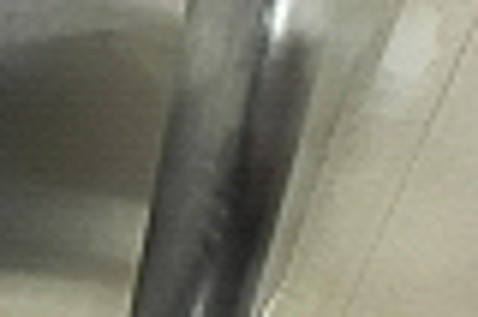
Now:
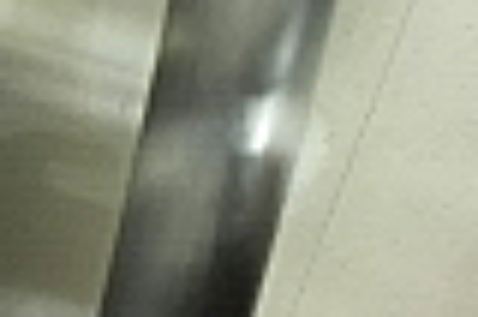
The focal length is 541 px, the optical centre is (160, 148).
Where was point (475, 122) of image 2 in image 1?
out of view
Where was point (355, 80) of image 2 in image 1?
out of view
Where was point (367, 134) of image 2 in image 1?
out of view
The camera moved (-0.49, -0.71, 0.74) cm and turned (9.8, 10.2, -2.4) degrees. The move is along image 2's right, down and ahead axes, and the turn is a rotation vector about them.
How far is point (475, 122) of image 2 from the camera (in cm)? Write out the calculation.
Same point in image 1: out of view, so can't triangulate
Depth by eye ≈ 76.3 cm
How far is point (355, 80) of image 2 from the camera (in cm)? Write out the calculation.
Same point in image 1: out of view, so can't triangulate
Depth by eye ≈ 79.8 cm
